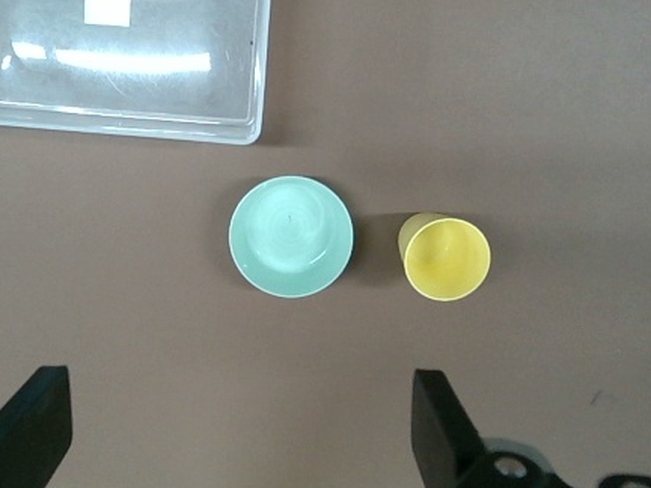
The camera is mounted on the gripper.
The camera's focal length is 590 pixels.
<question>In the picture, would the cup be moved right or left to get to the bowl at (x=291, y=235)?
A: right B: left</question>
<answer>B</answer>
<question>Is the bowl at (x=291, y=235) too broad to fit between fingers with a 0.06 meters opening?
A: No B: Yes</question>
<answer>B</answer>
